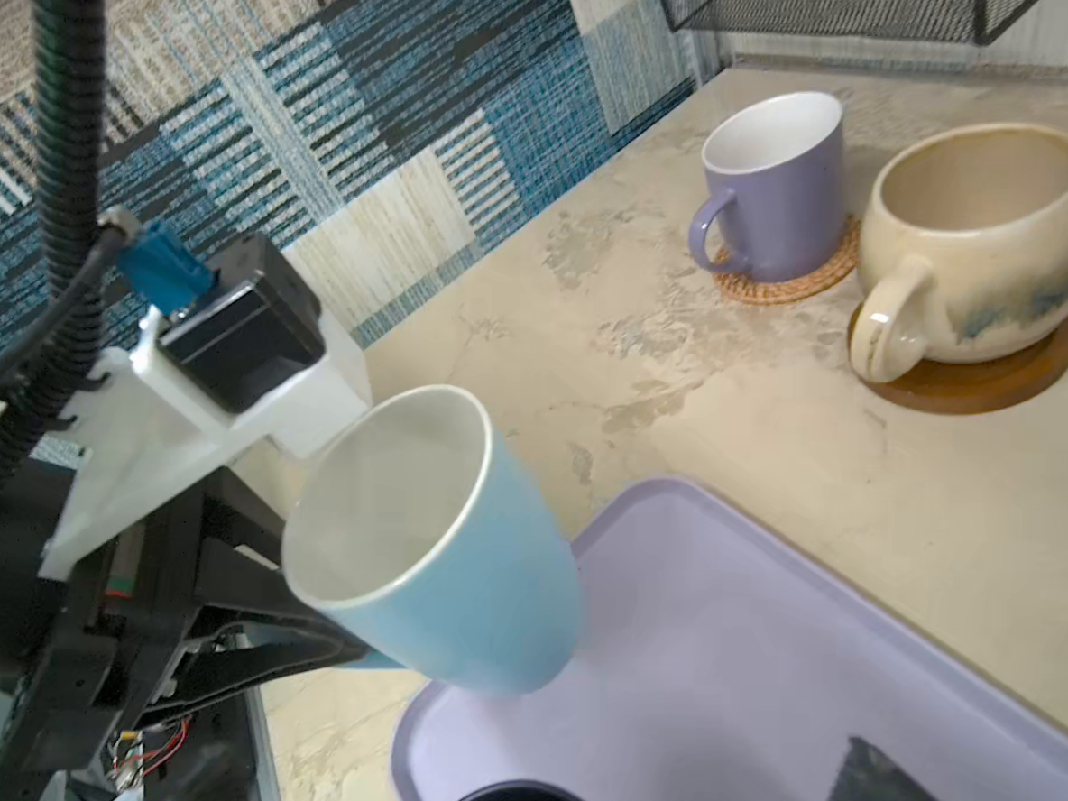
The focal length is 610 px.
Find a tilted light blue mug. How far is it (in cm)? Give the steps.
Position in the image: (462, 563)
Edges: (339, 625), (540, 492)
Size in pixels = √((540 - 339)² + (625 - 492)²) = 241 px
True size ≈ 7.5 cm
Depth = focal length × true size / size in pixels = 610 × 7.5 / 241 = 19.0 cm
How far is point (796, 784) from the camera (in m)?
0.251
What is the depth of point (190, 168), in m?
0.568
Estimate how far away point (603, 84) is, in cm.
72.6
